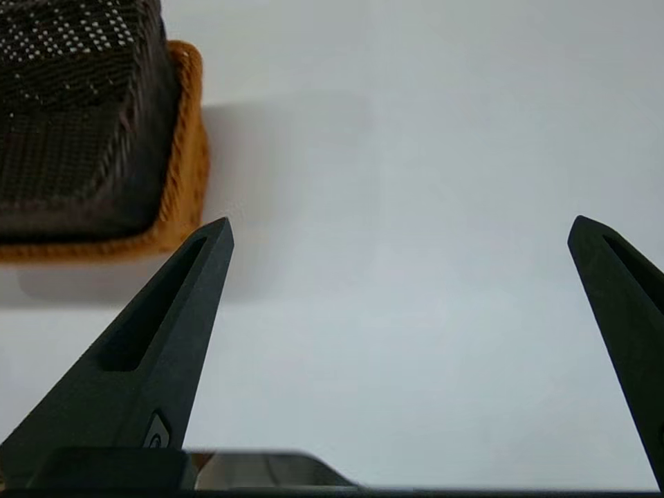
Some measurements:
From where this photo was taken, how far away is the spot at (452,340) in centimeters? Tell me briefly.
Roughly 36.1 centimeters.
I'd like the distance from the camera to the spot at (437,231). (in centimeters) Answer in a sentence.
Its depth is about 39.2 centimeters.
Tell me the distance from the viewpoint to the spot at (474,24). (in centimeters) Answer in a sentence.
The spot at (474,24) sits about 46.8 centimeters away.
